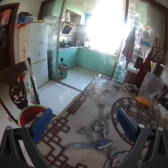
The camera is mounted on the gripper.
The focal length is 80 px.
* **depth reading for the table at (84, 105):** 0.46m.
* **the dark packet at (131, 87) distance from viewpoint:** 0.68m.
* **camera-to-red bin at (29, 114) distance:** 0.46m.
